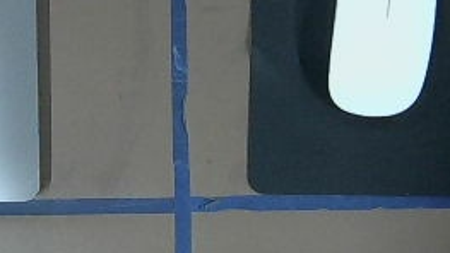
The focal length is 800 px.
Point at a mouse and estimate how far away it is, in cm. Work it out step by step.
Location: (384, 17)
Edge pixels: (335, 15), (434, 27)
Apparent span = √((434 − 335)² + (27 − 15)²) = 100 px
Actual span ≈ 5.9 cm
Distance = focal length × actual span ÷ apparent span = 800 × 5.9 ÷ 100 = 47.2 cm
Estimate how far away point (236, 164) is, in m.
0.498
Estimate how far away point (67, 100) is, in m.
0.495
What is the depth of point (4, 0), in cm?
48.3
